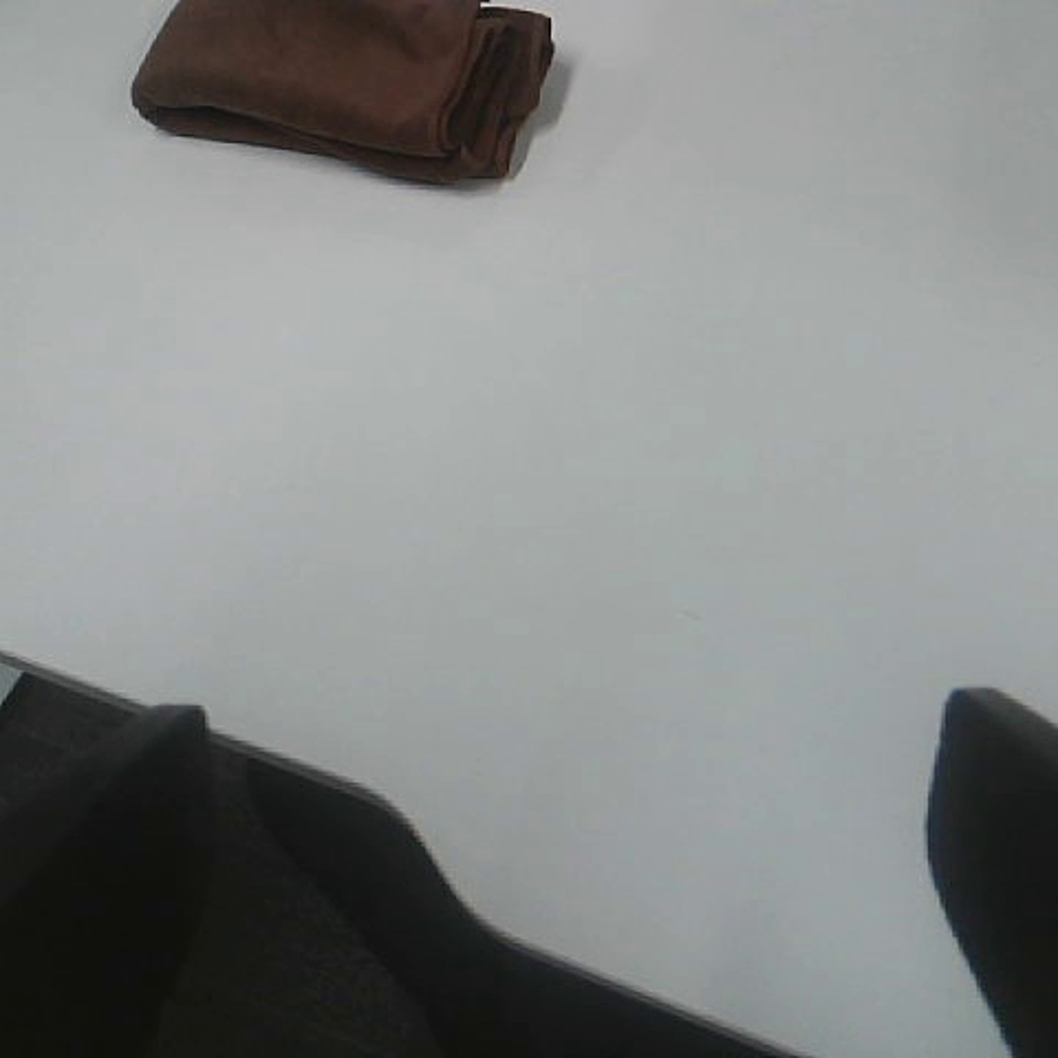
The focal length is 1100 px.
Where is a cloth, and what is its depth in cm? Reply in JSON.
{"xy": [419, 89], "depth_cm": 47.5}
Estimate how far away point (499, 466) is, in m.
0.411
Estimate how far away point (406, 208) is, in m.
0.485
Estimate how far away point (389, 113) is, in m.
0.471
